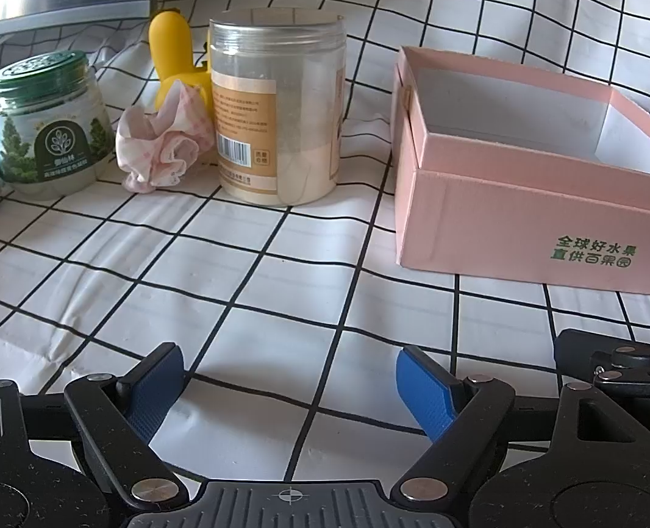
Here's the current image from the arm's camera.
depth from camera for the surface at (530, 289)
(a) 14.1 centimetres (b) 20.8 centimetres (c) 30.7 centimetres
b
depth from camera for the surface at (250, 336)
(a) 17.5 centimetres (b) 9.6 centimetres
a
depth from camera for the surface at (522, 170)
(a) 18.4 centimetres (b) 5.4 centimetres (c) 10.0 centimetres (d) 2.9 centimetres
a
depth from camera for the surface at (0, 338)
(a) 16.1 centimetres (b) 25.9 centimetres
a
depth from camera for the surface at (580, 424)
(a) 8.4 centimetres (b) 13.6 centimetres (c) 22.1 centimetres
a
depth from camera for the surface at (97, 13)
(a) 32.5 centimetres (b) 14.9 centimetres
a
